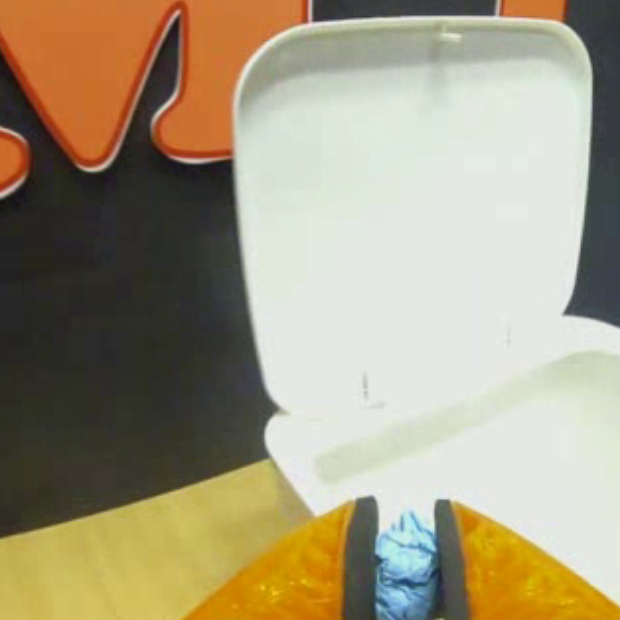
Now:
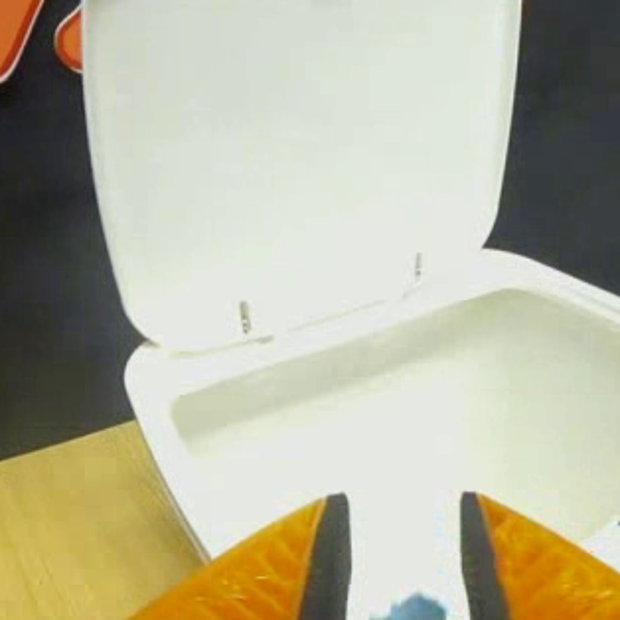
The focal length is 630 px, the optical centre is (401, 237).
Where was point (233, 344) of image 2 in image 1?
[355, 410]
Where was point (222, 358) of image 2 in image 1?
[345, 423]
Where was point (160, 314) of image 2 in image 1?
[292, 386]
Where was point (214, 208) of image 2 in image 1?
[342, 293]
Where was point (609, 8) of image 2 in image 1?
out of view
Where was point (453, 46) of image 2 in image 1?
[536, 139]
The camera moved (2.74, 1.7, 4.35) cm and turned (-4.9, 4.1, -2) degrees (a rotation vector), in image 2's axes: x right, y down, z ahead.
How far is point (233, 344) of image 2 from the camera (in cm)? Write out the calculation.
In image 1: (355, 410)
Lens distortion: too large to triangulate
Depth ≈ 26.6 cm
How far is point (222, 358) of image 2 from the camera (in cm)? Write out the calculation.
In image 1: (345, 423)
Lens distortion: too large to triangulate
Depth ≈ 25.7 cm
